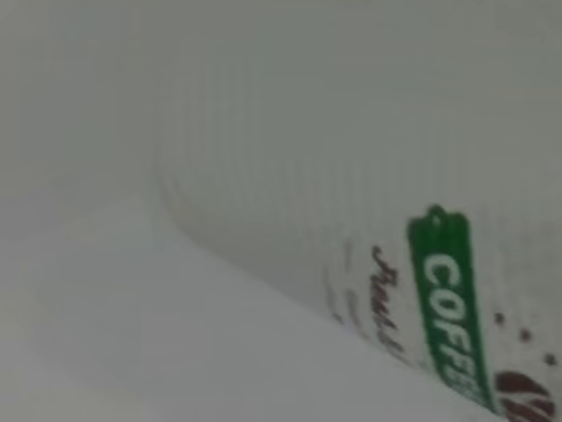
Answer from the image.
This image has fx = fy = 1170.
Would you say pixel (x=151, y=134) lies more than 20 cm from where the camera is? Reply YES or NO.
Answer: YES
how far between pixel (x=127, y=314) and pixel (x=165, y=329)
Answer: ~1.1 cm
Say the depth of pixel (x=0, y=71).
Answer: Looks like 30.8 cm.
